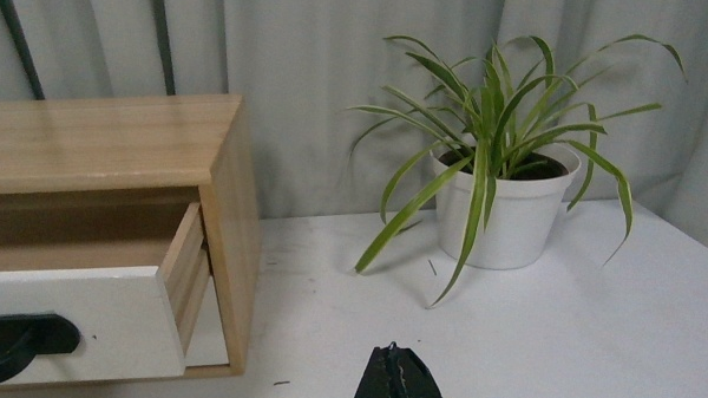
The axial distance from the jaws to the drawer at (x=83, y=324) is 13.1 centimetres.
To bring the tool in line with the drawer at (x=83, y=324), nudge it left.
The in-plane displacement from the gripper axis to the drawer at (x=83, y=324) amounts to 14.8 centimetres to the left and 9.8 centimetres down.
